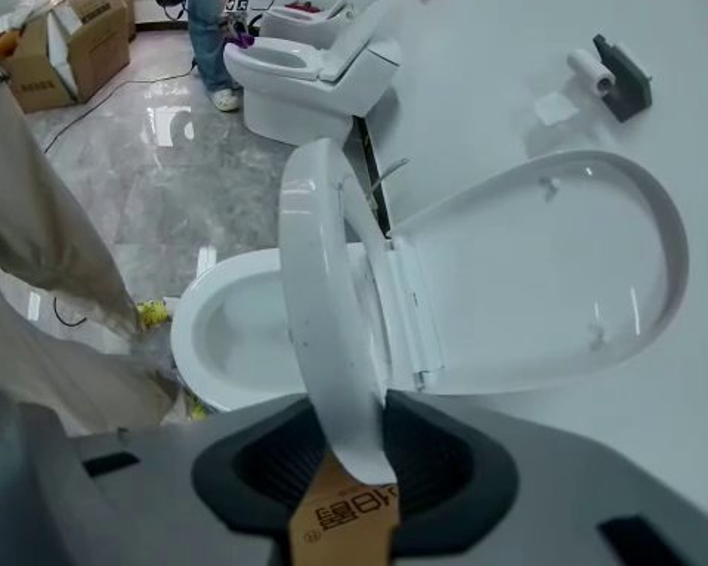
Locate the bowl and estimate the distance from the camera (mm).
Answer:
(231, 336), 499 mm

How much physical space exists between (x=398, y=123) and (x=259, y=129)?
702mm

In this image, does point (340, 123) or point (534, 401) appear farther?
point (340, 123)

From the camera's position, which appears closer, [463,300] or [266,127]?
[463,300]

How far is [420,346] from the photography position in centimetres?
46.8

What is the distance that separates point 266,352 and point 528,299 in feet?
2.073

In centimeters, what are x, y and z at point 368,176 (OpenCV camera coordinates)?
(8.5, -61.5, 120.8)

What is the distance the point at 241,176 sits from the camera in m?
0.888

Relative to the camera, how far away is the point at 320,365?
0.096 m

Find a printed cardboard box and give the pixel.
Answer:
[342, 550]

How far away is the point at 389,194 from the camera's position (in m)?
1.042

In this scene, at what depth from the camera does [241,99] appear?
92.8 centimetres

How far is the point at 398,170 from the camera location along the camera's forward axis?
0.968m

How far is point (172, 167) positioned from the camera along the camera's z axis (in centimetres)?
75.8

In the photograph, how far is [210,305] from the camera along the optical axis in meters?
0.391

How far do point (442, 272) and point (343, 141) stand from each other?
40.01 inches

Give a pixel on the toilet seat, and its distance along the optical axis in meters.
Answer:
[324, 306], 0.096 meters

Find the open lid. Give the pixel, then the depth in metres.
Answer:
[549,277], 0.295 metres

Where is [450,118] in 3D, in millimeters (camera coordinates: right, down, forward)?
(353, -604, 668)

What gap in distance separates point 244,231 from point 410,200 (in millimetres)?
703

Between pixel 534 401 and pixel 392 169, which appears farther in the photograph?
pixel 392 169
